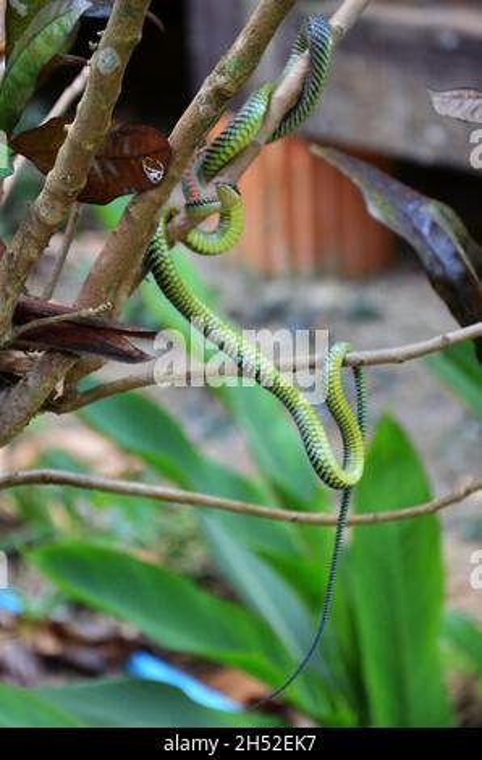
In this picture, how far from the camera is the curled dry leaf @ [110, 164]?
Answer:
around 113.8 cm
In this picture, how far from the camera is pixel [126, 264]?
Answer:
around 115.3 cm
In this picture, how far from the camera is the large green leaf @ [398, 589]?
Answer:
around 179.2 cm
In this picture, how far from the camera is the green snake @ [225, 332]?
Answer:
around 120.8 cm
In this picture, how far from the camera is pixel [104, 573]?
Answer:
around 180.2 cm
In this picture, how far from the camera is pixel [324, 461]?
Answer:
around 117.5 cm
